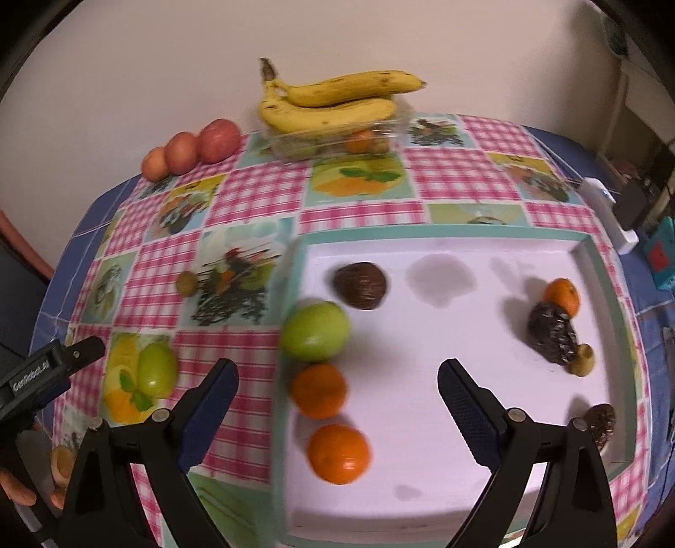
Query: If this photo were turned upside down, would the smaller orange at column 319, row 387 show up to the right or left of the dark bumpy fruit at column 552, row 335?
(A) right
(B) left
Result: A
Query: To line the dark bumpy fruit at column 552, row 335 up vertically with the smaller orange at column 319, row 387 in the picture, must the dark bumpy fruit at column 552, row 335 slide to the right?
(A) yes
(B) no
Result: B
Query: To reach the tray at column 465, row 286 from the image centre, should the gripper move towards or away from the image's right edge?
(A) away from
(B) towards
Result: B
